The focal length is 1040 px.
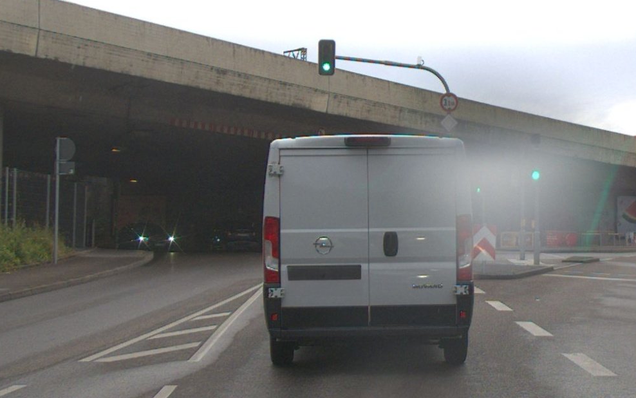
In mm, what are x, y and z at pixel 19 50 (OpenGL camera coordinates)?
(-8588, 4089, -31088)

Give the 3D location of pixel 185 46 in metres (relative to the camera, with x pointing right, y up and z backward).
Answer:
(-4.44, 4.90, -35.59)

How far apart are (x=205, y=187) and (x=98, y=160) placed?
639 inches

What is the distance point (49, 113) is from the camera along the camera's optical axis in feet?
120

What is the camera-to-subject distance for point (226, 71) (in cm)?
3680

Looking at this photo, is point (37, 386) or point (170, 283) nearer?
point (37, 386)

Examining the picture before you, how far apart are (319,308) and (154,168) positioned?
50.4 metres

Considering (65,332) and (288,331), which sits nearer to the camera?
(288,331)

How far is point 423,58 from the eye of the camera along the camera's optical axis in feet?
104

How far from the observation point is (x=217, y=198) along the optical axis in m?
70.1

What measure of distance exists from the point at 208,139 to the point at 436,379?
34.4m

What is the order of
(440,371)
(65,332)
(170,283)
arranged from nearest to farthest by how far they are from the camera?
(440,371), (65,332), (170,283)

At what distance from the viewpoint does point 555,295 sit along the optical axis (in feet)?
59.4

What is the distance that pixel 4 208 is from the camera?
34735mm

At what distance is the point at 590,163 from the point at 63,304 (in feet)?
155

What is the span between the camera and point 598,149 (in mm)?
57097

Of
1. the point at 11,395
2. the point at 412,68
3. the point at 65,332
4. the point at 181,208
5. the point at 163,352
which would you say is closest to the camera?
the point at 11,395

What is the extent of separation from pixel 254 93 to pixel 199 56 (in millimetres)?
2817

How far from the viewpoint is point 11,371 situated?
34.5ft

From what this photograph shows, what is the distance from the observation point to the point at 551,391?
28.3 feet

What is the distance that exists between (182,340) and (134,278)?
12.2m

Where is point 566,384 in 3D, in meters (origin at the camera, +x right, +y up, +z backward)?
(2.23, -1.60, -9.21)

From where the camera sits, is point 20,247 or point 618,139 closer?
point 20,247
